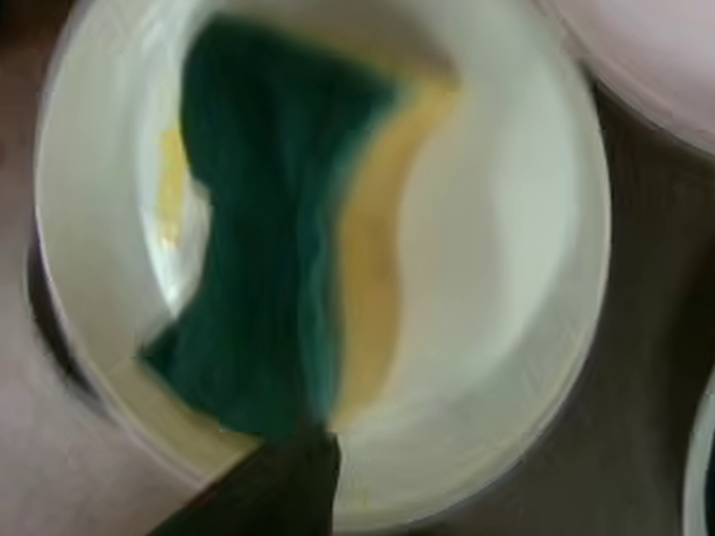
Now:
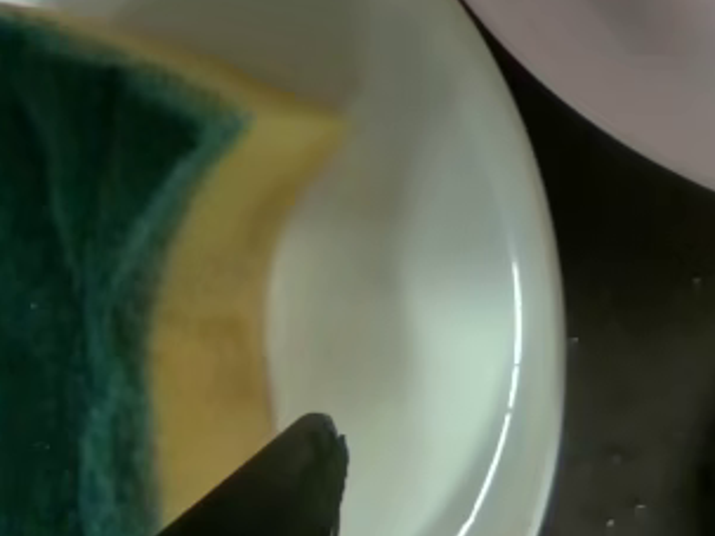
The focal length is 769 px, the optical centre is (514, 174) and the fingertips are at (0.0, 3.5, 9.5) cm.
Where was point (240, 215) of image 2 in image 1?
[395, 153]
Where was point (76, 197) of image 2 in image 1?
[301, 136]
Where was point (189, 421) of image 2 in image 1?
[360, 280]
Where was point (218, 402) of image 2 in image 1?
[374, 271]
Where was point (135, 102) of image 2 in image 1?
[346, 83]
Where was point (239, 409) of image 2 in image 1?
[383, 278]
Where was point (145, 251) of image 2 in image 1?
[347, 171]
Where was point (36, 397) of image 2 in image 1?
[263, 260]
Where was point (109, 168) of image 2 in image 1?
[327, 121]
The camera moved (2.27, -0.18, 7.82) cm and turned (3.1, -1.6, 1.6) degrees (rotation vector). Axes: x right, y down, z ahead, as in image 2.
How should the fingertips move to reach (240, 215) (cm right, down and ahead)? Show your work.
In image 1: (395, 153)
Lens distortion: small
Corrected for the turn = (395, 153) rotated by (-3.1, 1.6, -1.6) degrees = (417, 198)
Parallax in x = 417 - 240 = 177 px
Pixels from centre = 417 - 514 = -97 px
Depth = (focal length * move right - pixels from centre * move ahead) / parallax = (769 * 2.27 - (-97) * 7.82) / 177 = (1745.63 - (-758.54)) / 177 = 2504.17 / 177 = 14.1 cm
Right of the camera = (x - centre x) * depth / focal length = (240 - 514) * 14.1 / 769 = -5.0 cm
Down from the camera = (y - centre y) * depth / focal length = (215 - 174) * 14.1 / 769 = 0.8 cm
Offset = (right, down, depth) - fingertips = (-5.0, 0.8, 14.1) - (0.0, 3.5, 9.5) = (-5.0, -2.7, 4.6) cm
Would the fingertips close on that exact spot? no
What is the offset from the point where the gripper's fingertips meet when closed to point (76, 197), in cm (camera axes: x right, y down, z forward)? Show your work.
In image 1: (301, 136)
Lens distortion: small
Corrected for the turn = (301, 136) rotated by (-3.1, 1.6, -1.6) degrees = (324, 183)
Parallax in x = 324 - 76 = 248 px
Pixels from centre = 324 - 514 = -190 px
Depth = (focal length * move right - pixels from centre * move ahead) / parallax = (769 * 2.27 - (-190) * 7.82) / 248 = (1745.63 - (-1485.8)) / 248 = 3231.43 / 248 = 13.0 cm
Right of the camera = (x - centre x) * depth / focal length = (76 - 514) * 13.0 / 769 = -7.4 cm
Down from the camera = (y - centre y) * depth / focal length = (197 - 174) * 13.0 / 769 = 0.4 cm
Offset = (right, down, depth) - fingertips = (-7.4, 0.4, 13.0) - (0.0, 3.5, 9.5) = (-7.4, -3.1, 3.5) cm
Would the fingertips close on that exact spot? no
